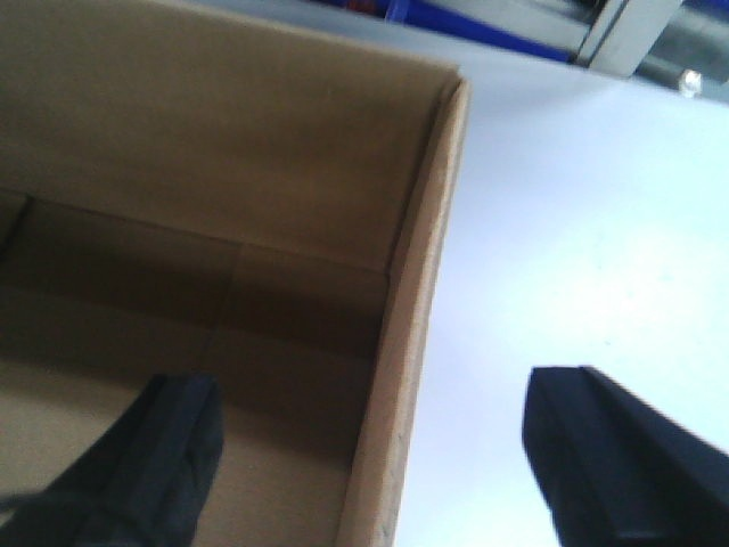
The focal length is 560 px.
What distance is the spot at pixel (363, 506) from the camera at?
Approx. 6 in.
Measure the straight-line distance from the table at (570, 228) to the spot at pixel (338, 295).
Approx. 10 in.
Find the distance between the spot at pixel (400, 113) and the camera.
Approx. 12 in.
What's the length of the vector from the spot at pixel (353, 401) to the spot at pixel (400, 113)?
Approx. 9 in.
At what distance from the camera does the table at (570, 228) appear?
Approx. 22 in.
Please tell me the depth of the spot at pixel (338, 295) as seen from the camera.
Approx. 19 in.
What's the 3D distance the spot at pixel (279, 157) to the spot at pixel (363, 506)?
Approx. 10 in.
